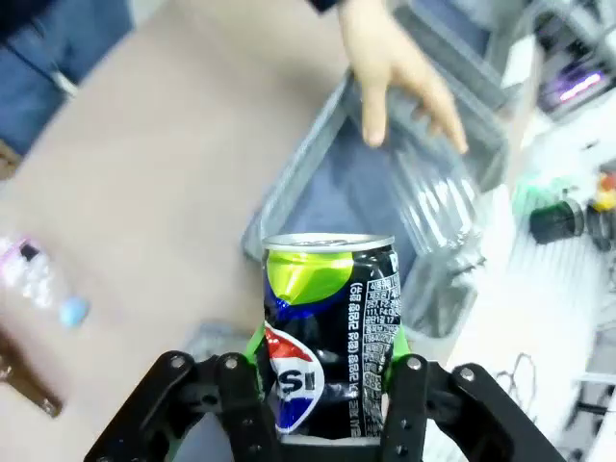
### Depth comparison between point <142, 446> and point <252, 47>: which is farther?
point <252, 47>

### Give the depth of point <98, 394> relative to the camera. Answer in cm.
31.8

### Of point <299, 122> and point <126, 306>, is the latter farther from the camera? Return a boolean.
false

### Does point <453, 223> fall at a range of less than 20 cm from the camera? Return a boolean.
false

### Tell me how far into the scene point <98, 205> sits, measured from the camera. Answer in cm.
35.3

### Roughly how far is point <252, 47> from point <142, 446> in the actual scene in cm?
47.4

